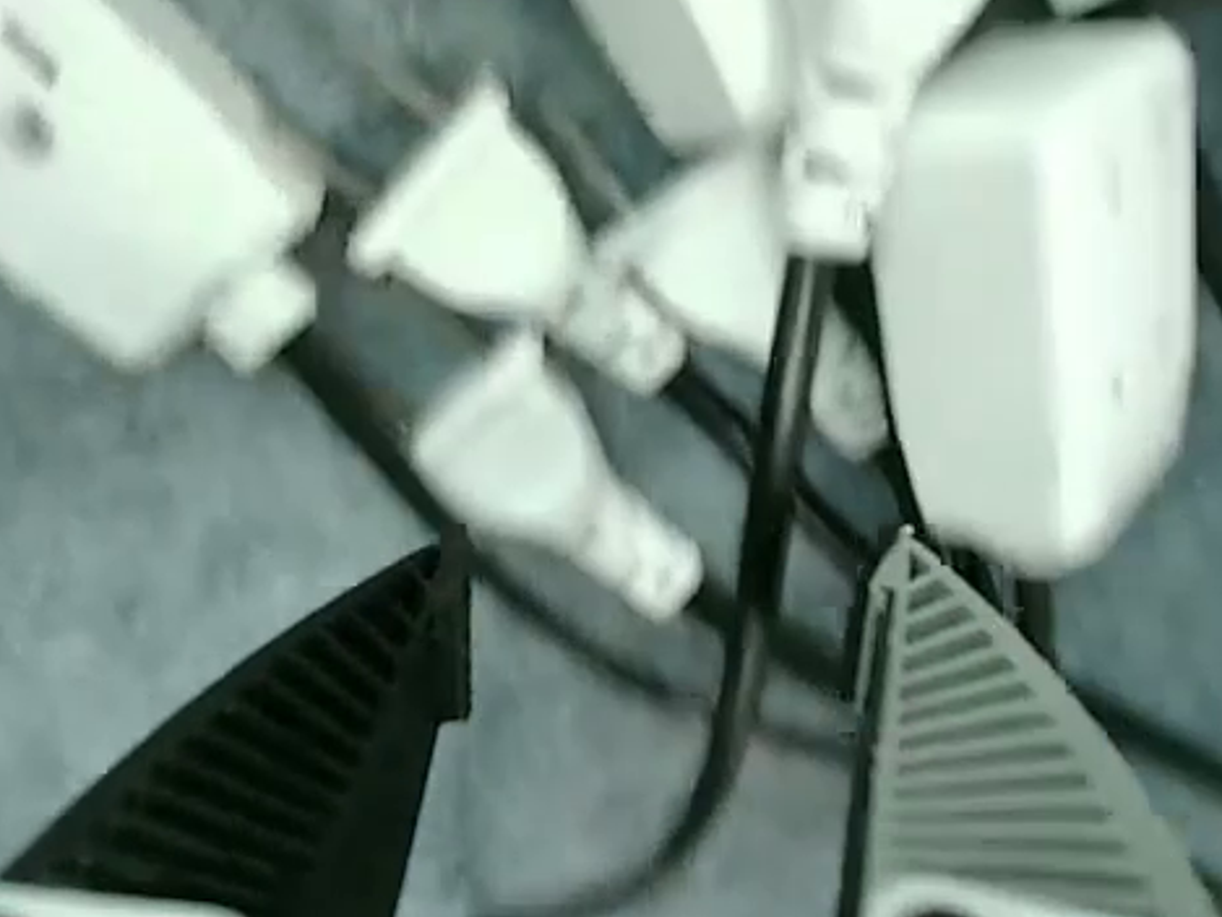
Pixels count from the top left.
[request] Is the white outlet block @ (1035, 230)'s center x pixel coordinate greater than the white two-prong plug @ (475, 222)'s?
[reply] Yes.
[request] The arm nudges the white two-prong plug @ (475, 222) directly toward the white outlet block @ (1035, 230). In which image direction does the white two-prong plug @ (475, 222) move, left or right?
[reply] Right.
